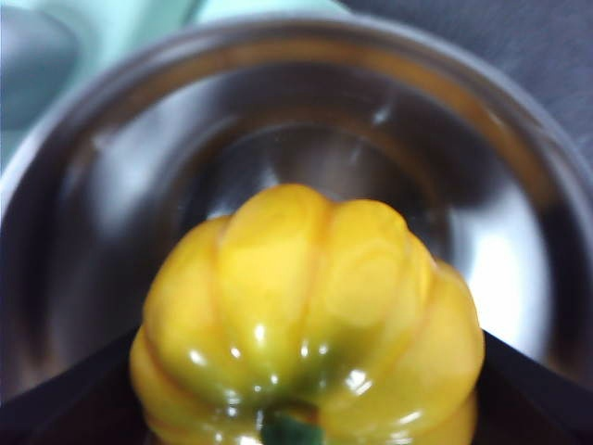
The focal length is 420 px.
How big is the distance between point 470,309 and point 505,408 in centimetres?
1.9

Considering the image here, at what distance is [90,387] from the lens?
8.0 cm

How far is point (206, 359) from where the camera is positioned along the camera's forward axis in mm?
73

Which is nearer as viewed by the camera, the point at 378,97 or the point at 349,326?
the point at 349,326

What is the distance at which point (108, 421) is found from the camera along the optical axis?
83 mm

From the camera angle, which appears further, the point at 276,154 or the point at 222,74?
the point at 276,154

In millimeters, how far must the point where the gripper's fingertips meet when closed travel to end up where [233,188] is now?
77

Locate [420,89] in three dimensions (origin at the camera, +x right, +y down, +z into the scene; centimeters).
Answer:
(3.9, -4.5, 14.2)

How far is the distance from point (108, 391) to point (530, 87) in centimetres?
22.3

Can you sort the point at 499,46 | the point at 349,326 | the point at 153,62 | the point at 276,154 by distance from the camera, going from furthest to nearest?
the point at 499,46
the point at 276,154
the point at 153,62
the point at 349,326

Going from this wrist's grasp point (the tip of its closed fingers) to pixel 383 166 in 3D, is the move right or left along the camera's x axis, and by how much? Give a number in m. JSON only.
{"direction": "right", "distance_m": 0.032}

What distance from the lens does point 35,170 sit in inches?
4.99

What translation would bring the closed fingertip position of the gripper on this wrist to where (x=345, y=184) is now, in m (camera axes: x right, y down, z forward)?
(0.016, -0.045, 0.051)

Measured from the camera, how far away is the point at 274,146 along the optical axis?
171 millimetres

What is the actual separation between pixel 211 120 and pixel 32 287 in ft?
0.259

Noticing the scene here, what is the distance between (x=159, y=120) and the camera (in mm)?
146

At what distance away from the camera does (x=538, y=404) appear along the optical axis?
73mm

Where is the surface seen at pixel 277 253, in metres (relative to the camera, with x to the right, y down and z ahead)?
(-0.005, 0.006, 0.077)

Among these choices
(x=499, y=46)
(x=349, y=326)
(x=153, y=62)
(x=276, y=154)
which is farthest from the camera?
(x=499, y=46)

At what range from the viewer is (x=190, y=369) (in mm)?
73

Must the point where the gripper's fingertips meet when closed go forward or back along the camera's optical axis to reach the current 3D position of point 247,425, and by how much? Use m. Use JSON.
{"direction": "back", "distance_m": 0.049}

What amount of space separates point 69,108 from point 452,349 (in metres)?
0.126

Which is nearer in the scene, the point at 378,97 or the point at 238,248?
the point at 238,248

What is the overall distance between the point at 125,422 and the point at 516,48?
0.225 metres

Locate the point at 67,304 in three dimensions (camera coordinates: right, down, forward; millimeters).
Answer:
(-75, 27, 134)

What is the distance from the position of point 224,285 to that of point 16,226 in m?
0.084

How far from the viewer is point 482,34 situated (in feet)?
0.676
